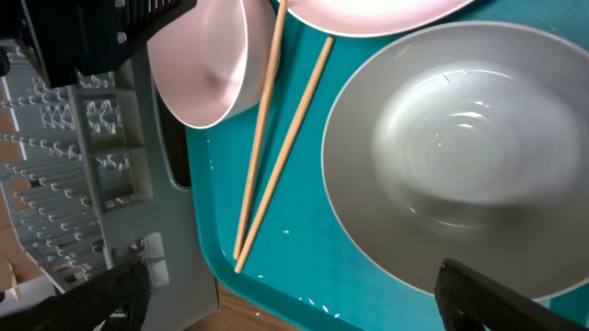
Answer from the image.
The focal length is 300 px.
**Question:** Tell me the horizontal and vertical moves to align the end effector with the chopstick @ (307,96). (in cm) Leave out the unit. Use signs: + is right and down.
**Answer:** [1.0, -2.8]

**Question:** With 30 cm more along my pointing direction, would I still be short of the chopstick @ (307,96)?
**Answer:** no

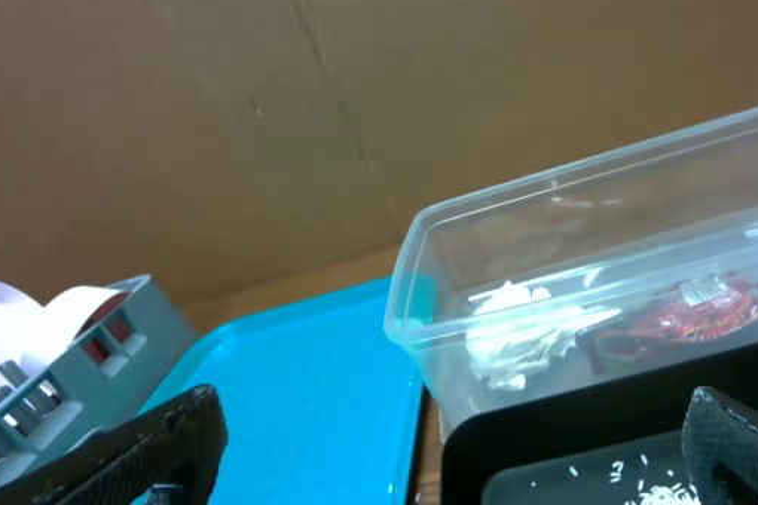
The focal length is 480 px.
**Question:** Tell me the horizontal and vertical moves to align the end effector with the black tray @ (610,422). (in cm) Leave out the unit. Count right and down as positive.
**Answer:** [9.0, 14.1]

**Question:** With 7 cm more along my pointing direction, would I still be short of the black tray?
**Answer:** yes

